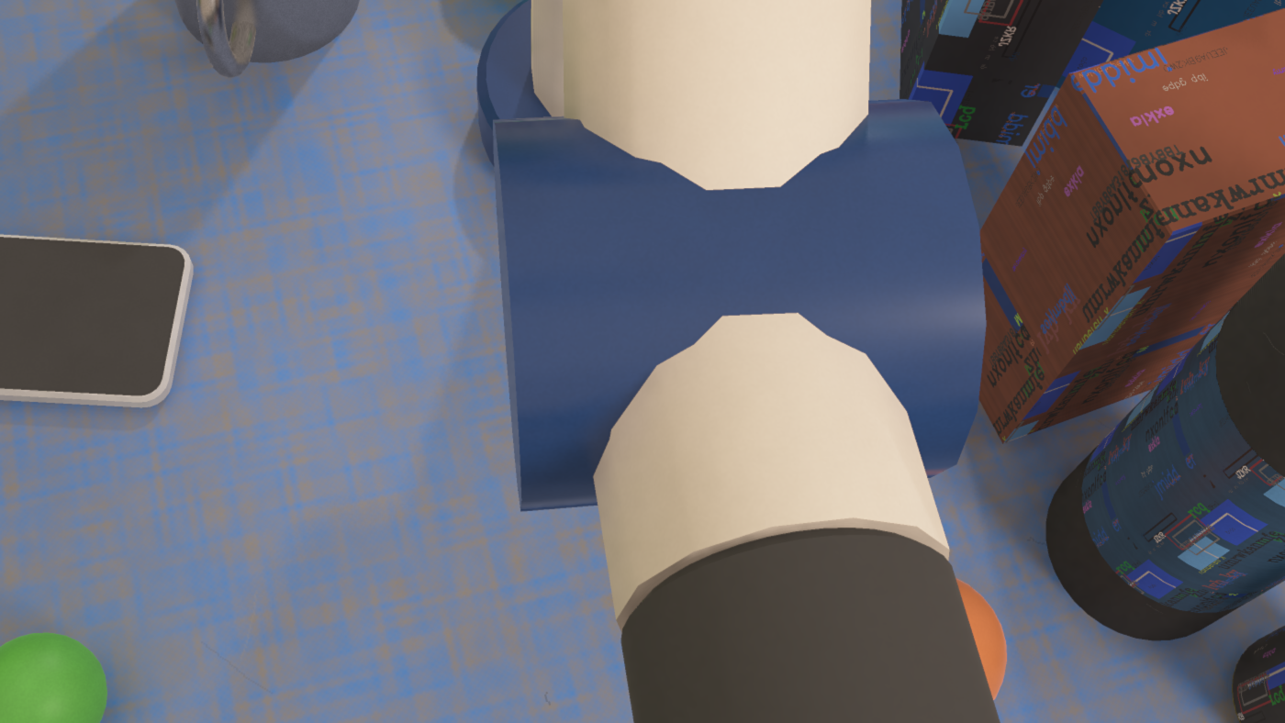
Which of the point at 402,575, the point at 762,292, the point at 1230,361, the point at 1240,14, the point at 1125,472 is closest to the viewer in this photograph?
the point at 762,292

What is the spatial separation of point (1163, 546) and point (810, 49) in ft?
0.891

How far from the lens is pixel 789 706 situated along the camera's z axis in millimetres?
218

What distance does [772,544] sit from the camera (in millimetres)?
233

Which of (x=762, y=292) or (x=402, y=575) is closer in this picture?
(x=762, y=292)

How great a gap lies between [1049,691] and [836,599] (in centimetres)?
32.3

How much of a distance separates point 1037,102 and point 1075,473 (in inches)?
6.53

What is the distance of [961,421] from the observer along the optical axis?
0.275 metres

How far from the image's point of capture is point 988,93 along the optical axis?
590mm

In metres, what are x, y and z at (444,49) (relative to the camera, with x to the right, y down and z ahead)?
(-0.088, -0.140, 0.623)

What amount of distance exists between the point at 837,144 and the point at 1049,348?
0.255 metres

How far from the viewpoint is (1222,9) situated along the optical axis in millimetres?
556

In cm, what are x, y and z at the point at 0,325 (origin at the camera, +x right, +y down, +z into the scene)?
(-24.9, -1.4, 54.0)

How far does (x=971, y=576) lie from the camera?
21.00 inches

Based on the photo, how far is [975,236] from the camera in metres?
0.264

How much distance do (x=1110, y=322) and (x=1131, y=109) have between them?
0.074m

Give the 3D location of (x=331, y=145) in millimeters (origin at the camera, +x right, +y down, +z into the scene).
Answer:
(-133, -93, 596)

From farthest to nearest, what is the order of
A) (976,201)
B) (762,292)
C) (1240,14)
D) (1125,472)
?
(976,201)
(1240,14)
(1125,472)
(762,292)

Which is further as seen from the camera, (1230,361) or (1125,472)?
(1125,472)

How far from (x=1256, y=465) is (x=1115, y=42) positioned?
0.850ft

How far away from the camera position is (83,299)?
0.548 meters

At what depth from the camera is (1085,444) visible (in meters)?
0.561
